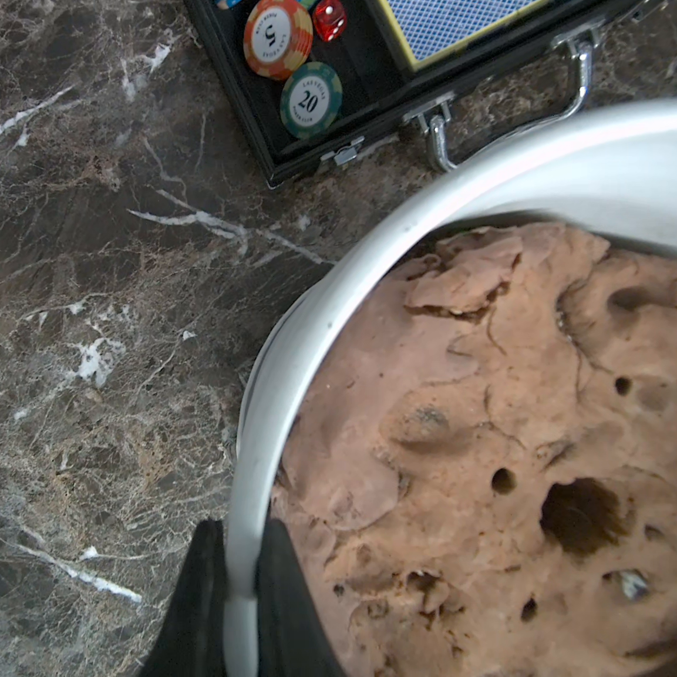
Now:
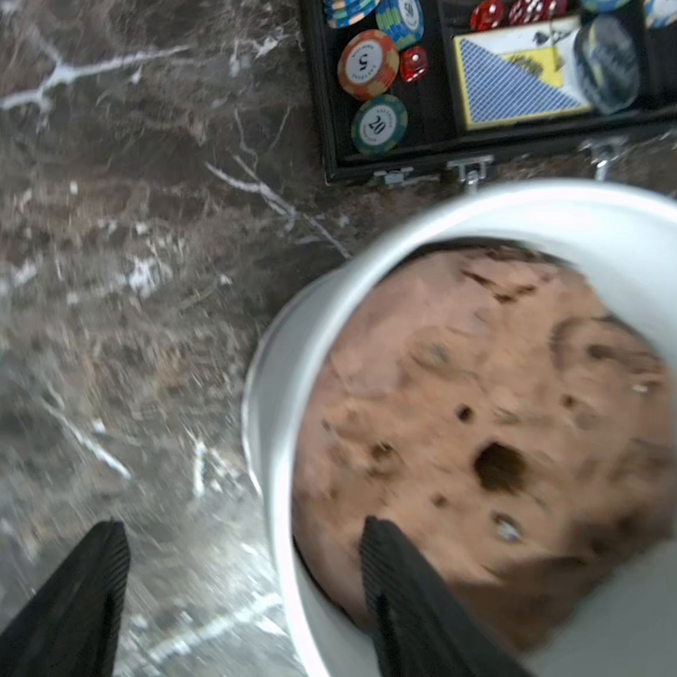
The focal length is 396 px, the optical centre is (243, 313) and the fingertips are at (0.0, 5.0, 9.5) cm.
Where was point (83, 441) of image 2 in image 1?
[77, 575]
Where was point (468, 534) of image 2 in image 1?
[585, 624]
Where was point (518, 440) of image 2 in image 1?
[583, 469]
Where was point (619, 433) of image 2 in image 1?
out of view
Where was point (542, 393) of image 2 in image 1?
[584, 398]
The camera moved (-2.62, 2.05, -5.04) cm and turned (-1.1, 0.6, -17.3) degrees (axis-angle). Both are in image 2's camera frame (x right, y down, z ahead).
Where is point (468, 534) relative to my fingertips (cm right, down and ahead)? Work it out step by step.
Same point in image 1: (585, 624)
Lens distortion: small
Corrected for the turn = (585, 624) rotated by (1.1, -0.6, 17.3) degrees = (468, 694)
Disparity in y = 694 - 534 = 160 px
Pixels from centre = 694 - 313 = 381 px
Depth = (focal length * move down - pixels from centre * move ahead) / disparity = (396 * 2.05 - 381 * (-5.04)) / 160 = (811.8 - (-1920.24)) / 160 = 2732.04 / 160 = 17.1 cm
Right of the camera ≈ 9.8 cm
Down from the camera ≈ 8.9 cm
From the fingertips = (right, down, depth) - fingertips = (9.8, 8.9, 17.1) - (0.0, 5.0, 9.5) = (9.8, 3.9, 7.6) cm
If I closed now, would that point be between the fingertips? no
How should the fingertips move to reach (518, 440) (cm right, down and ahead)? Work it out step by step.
Same point in image 1: (583, 469)
Lens distortion: small
Corrected for the turn = (583, 469) rotated by (1.1, -0.6, 17.3) degrees = (513, 551)
Disparity in y = 551 - 440 = 111 px
Pixels from centre = 551 - 313 = 238 px
Depth = (focal length * move down - pixels from centre * move ahead) / disparity = (396 * 2.05 - 238 * (-5.04)) / 111 = (811.8 - (-1199.52)) / 111 = 2011.32 / 111 = 18.1 cm
Right of the camera ≈ 12.6 cm
Down from the camera ≈ 5.4 cm
From the fingertips = (right, down, depth) - fingertips = (12.6, 5.4, 18.1) - (0.0, 5.0, 9.5) = (12.6, 0.4, 8.6) cm
If I closed now, would that point be between the fingertips? no
